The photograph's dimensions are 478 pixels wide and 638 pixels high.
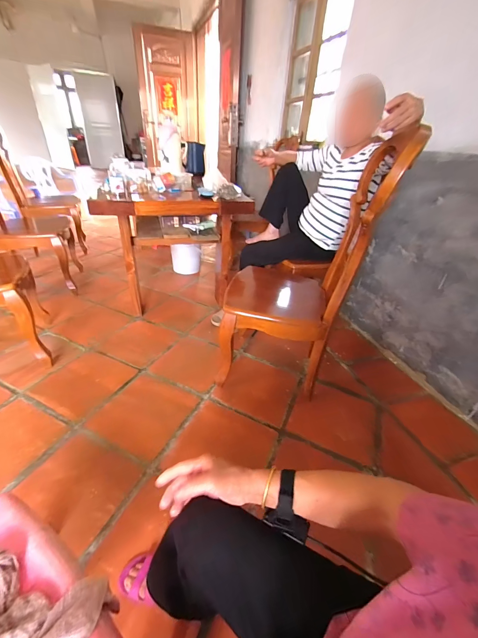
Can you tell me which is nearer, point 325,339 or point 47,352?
point 325,339

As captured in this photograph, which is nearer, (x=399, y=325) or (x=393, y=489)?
(x=393, y=489)

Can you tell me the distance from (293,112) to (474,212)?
181.4cm

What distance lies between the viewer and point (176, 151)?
5.446ft

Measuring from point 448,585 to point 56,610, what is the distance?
52.9 centimetres

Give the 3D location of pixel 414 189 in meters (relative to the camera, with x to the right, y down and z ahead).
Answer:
(0.766, -0.564, 1.182)

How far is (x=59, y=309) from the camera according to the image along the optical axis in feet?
5.22

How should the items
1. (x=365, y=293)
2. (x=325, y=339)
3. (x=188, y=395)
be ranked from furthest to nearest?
(x=365, y=293), (x=188, y=395), (x=325, y=339)

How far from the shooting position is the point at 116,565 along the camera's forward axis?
0.70 metres

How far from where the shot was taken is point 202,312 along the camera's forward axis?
1.78m

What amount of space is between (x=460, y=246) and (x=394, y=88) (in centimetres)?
97.4

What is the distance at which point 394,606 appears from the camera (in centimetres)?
21.3

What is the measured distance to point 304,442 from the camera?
100.1 cm

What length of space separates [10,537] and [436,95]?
2082 millimetres

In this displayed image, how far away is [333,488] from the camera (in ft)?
1.25

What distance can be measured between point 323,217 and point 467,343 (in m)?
0.86

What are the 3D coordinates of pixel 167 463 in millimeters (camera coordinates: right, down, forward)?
(-246, 497, 935)

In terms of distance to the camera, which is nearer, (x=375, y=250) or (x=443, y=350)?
(x=443, y=350)

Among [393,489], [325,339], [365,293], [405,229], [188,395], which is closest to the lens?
[393,489]

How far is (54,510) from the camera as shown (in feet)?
2.50

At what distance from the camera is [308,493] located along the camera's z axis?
38.9 cm

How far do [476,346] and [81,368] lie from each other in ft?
5.61

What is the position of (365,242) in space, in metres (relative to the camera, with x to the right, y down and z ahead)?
(0.373, -0.223, 0.795)
